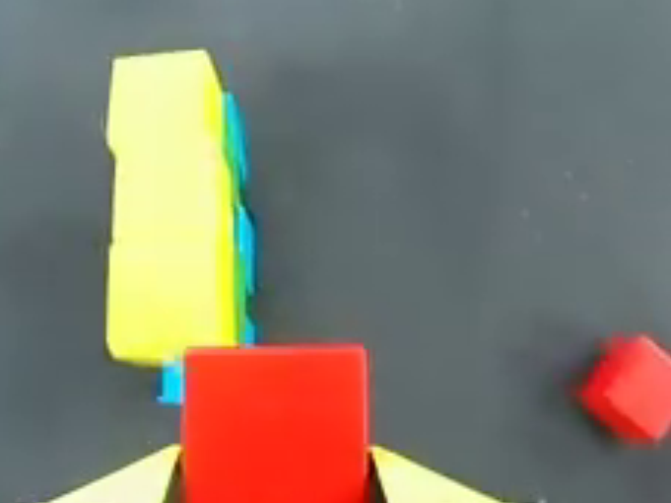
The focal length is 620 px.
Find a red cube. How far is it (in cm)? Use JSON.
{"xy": [276, 415], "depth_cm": 10.1}
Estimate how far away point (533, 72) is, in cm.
27.4
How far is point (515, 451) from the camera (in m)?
0.23
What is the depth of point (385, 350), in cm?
24.3
